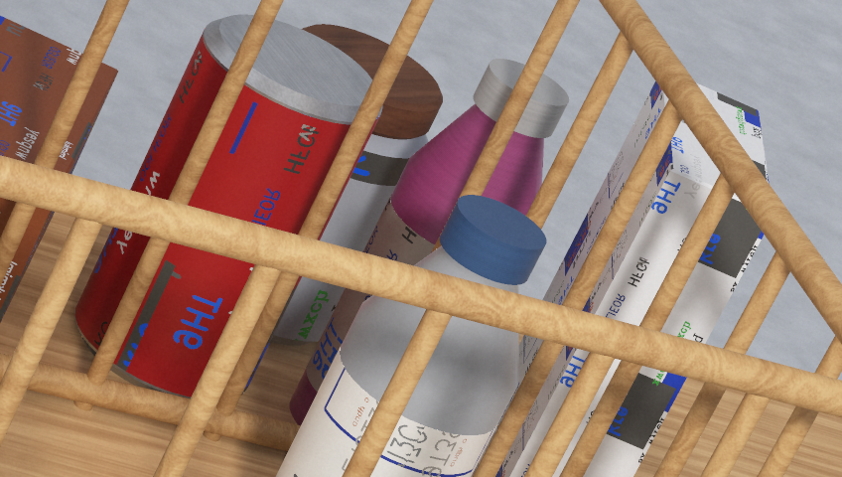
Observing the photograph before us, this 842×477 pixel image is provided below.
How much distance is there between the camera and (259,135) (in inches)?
48.65

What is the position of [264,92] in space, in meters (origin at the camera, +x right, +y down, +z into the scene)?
(-0.051, -0.048, 1.231)

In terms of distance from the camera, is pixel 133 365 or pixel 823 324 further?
pixel 823 324

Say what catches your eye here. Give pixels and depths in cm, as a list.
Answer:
- can [236,180]: 124.2 cm

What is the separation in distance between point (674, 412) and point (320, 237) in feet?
0.774

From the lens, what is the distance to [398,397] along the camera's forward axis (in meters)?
0.937

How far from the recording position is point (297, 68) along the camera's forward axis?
1.252m

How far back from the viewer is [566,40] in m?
4.571

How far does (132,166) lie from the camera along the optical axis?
3670 mm

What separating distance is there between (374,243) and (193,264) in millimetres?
68

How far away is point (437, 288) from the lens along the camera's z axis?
3.025 ft

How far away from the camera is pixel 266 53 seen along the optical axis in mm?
1252

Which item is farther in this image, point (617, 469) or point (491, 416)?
point (617, 469)

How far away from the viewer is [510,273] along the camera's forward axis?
3.703ft

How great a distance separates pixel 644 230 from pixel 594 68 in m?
3.338

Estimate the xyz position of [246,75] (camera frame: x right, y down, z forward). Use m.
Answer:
(-0.056, -0.052, 1.198)

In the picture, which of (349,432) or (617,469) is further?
(617,469)

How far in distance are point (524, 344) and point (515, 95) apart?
0.364 feet
